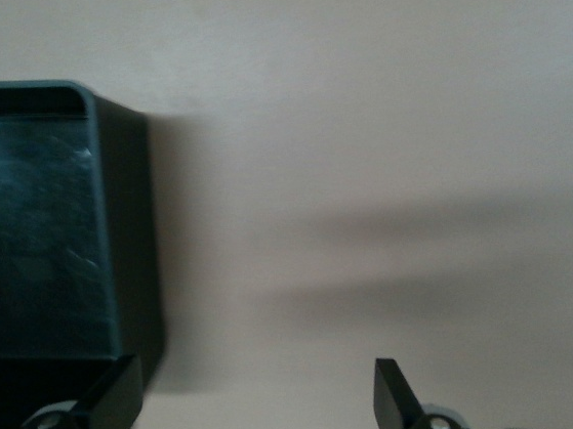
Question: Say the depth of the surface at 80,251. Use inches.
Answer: 13.5 in

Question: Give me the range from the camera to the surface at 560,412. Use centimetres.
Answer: 34.0 cm

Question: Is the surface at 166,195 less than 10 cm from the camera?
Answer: no

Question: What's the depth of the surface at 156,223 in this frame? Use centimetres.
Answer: 33.8 cm

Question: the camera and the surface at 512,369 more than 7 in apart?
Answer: yes

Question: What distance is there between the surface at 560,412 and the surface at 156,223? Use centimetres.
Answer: 38.9 cm

